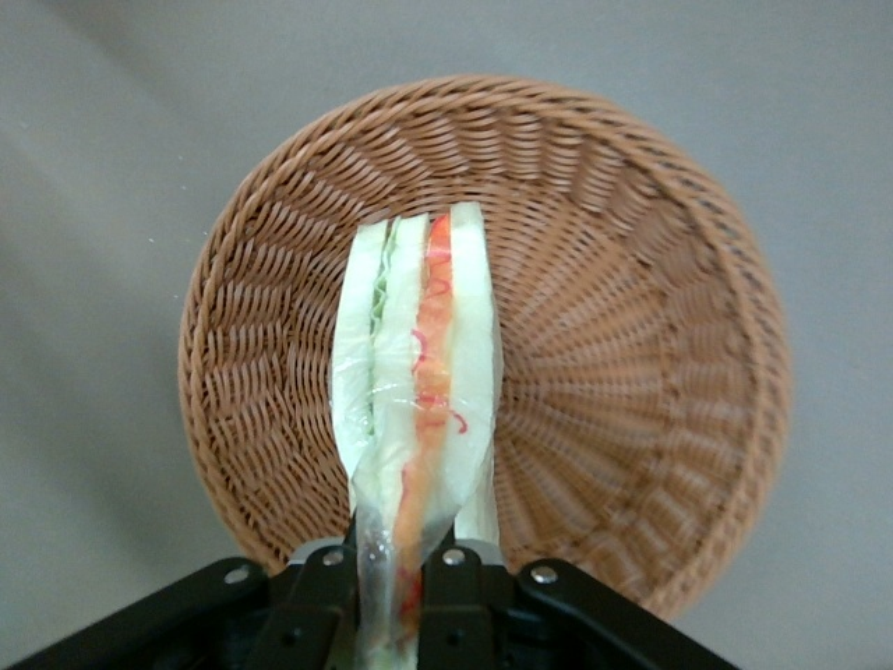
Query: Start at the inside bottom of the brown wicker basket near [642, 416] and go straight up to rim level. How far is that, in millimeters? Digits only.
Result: 46
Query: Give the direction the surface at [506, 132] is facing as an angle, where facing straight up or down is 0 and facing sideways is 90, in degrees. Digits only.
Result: 62
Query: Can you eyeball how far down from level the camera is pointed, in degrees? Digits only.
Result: 79
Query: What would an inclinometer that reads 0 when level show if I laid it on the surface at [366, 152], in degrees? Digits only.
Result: 61
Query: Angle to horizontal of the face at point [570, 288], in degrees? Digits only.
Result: 1
